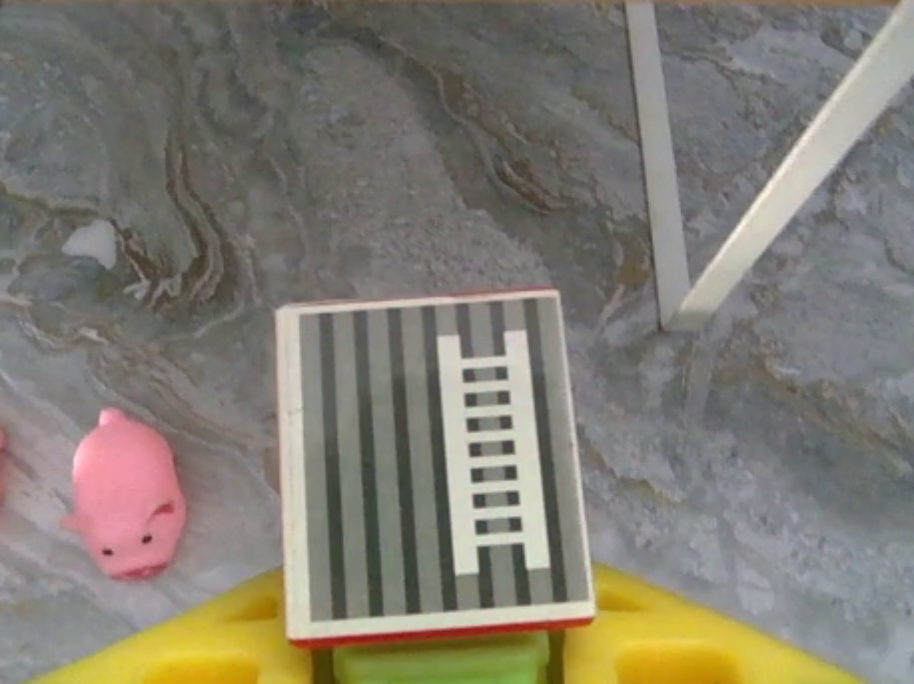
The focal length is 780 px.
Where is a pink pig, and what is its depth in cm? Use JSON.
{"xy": [128, 517], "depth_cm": 22.4}
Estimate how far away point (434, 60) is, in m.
0.325
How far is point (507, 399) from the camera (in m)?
0.068
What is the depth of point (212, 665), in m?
0.071
